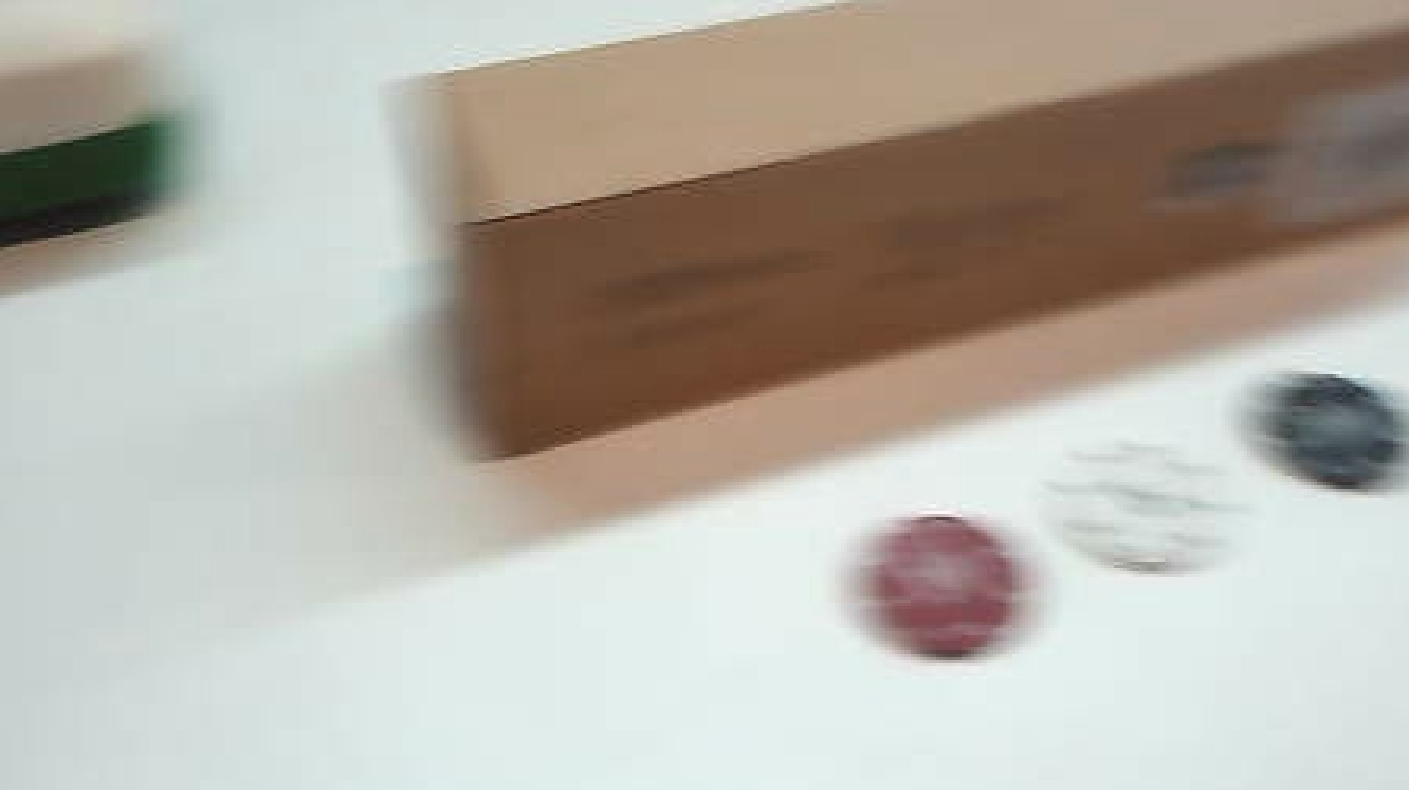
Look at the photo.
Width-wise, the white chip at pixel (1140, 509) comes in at 4 centimetres.
